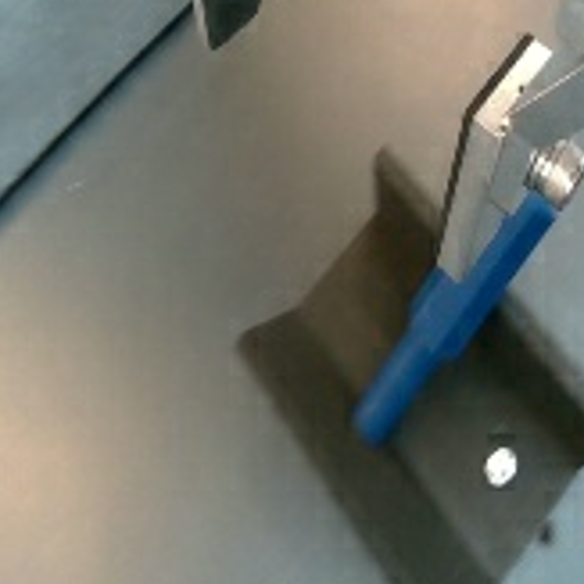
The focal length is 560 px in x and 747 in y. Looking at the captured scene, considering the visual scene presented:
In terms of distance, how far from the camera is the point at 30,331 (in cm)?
28.9

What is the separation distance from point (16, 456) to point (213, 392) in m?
0.10

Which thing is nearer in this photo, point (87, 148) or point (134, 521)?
point (134, 521)

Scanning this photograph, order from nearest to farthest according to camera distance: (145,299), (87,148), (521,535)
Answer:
(521,535)
(145,299)
(87,148)

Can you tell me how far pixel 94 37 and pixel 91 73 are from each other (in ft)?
0.05

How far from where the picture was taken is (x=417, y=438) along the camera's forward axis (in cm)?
24.0

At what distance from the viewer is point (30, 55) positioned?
29.3 cm

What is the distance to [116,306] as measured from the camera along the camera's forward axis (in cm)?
28.4

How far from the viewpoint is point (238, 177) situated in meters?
0.29

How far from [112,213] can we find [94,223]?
0.01 meters

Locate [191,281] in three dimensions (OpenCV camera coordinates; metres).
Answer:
(-0.050, -0.004, 0.281)

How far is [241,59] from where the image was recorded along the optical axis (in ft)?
1.01

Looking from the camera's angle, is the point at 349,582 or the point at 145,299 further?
the point at 145,299

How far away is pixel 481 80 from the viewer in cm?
28.0

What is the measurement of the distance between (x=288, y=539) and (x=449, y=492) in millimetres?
70

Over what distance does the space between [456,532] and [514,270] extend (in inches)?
3.50

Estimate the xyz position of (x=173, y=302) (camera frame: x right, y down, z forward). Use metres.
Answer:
(-0.059, 0.004, 0.280)

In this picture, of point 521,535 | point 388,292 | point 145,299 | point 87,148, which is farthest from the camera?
point 87,148

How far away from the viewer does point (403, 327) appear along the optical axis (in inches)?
9.92

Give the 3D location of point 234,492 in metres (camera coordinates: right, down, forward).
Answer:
(-0.025, 0.066, 0.254)

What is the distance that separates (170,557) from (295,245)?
12.0cm

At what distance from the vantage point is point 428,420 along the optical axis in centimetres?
24.1
